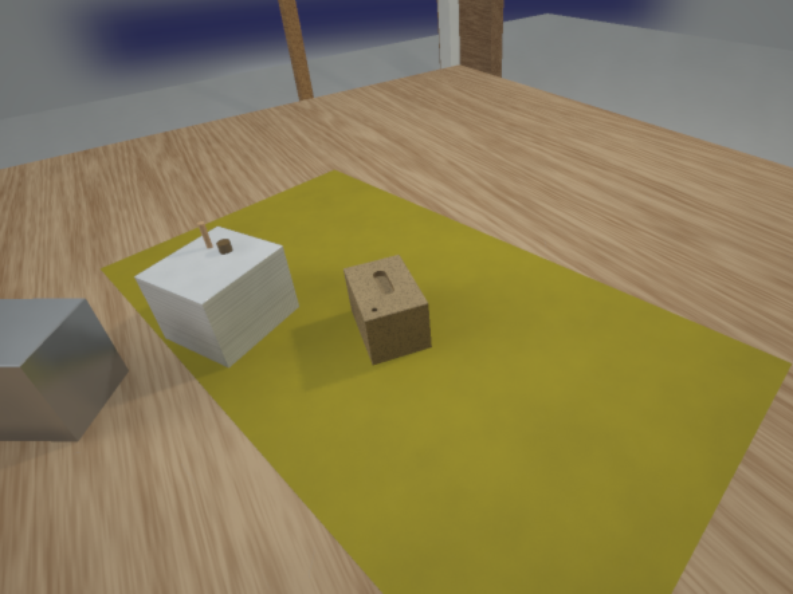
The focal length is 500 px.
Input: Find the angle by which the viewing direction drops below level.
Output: 38 degrees
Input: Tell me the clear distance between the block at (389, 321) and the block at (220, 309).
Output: 2 inches
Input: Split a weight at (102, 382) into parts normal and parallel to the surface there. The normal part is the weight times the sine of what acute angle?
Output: 0 degrees
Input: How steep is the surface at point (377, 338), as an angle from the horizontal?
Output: 90 degrees
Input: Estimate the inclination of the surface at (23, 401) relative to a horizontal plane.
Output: 90 degrees
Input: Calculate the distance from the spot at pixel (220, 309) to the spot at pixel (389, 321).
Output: 5 inches
